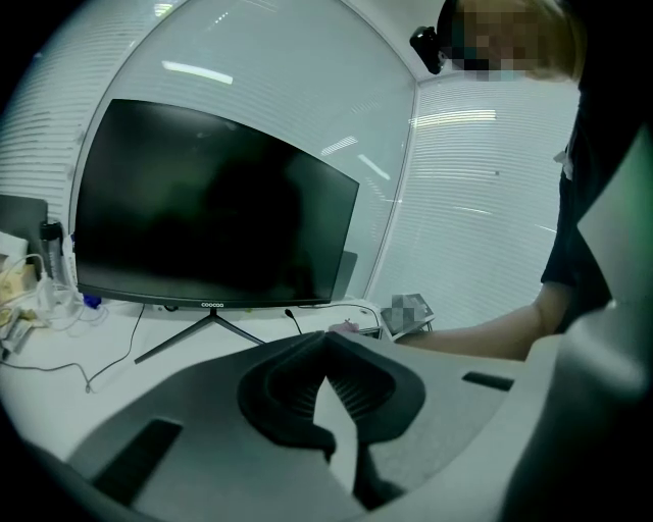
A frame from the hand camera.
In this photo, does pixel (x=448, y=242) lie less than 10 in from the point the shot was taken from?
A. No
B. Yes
A
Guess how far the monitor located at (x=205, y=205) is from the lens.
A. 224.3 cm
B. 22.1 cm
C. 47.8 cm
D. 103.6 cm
B
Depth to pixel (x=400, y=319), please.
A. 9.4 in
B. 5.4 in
A
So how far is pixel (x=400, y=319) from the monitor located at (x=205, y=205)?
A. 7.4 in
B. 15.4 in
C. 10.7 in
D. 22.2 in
B
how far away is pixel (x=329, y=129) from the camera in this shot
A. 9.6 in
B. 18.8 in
B
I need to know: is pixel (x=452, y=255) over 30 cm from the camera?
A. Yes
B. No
A
